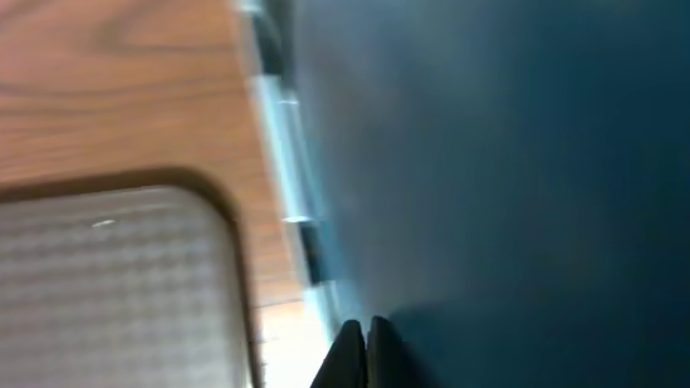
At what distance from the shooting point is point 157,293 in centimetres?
28.9

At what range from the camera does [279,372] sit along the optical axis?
288 millimetres

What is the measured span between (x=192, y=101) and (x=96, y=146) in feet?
0.25

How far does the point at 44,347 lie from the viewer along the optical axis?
0.969 feet

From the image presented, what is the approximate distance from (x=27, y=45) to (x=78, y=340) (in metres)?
0.21

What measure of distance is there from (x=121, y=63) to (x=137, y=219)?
10.8cm

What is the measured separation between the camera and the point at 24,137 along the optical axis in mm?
291

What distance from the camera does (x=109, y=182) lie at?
289 mm

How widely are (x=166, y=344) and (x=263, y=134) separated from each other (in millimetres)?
164

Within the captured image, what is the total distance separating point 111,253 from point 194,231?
62 millimetres

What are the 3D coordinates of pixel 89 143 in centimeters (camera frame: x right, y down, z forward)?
(-17.7, -3.5, 28.9)

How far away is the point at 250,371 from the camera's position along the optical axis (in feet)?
0.95

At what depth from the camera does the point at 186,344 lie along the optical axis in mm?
289

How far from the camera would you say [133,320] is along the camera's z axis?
291mm

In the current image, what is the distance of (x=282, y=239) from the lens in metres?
0.28

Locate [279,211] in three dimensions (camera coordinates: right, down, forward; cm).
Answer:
(-4.5, 1.2, 28.4)

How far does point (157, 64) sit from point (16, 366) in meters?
0.24

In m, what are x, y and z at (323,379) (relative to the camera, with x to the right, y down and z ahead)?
(-0.004, 0.032, 0.069)
